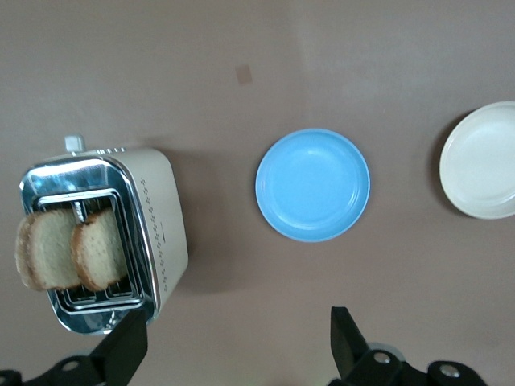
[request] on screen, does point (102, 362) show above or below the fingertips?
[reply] Below.
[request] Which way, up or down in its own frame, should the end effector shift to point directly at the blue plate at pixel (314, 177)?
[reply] up
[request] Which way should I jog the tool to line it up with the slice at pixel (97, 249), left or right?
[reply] left
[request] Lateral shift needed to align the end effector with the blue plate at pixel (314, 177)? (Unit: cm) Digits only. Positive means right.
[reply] +10.6
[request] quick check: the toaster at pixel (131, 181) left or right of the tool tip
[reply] left
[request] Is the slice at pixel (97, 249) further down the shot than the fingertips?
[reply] Nope.
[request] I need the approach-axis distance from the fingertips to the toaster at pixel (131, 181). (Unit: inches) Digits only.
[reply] 9.3
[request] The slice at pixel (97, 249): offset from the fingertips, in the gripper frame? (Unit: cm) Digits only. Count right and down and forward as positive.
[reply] -19.6, +2.6, +22.8
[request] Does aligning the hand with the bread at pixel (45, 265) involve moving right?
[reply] Nope.
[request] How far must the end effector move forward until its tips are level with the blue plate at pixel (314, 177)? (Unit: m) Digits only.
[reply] 0.398
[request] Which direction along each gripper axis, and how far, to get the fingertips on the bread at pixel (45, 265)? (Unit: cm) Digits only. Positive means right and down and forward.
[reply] -24.9, +4.0, +20.5
